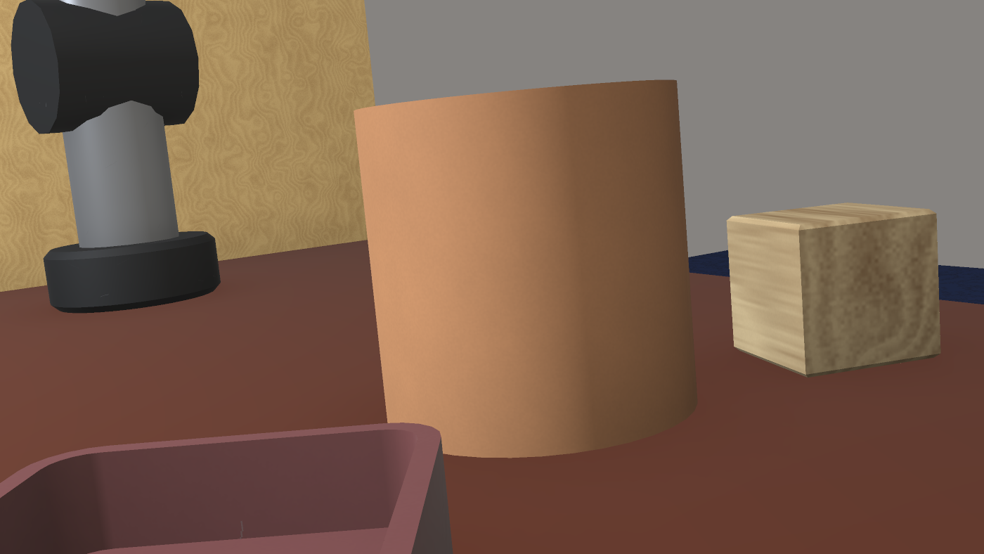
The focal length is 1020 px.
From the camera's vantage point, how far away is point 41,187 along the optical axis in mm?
727

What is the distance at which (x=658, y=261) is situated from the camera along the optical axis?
256mm

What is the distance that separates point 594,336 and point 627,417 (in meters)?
0.023

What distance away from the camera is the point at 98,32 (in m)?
0.557

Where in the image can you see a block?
(835, 286)

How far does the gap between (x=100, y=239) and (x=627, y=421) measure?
42.2cm

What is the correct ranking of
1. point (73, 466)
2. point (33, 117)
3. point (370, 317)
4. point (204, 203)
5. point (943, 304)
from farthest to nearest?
1. point (204, 203)
2. point (33, 117)
3. point (370, 317)
4. point (943, 304)
5. point (73, 466)

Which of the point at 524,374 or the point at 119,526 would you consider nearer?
the point at 119,526

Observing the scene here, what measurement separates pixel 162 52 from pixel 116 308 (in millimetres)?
148

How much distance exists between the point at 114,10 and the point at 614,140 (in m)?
0.422

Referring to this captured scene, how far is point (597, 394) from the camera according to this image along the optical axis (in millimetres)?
249

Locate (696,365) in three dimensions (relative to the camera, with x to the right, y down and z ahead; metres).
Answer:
(0.065, 0.028, 0.325)

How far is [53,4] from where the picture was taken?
557mm

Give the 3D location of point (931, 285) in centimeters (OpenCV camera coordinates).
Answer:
(13.1, 0.2, 30.3)

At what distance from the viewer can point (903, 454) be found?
0.228 meters

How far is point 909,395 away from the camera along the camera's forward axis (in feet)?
0.891

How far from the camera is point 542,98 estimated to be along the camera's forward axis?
0.778ft

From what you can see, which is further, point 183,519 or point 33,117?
point 33,117
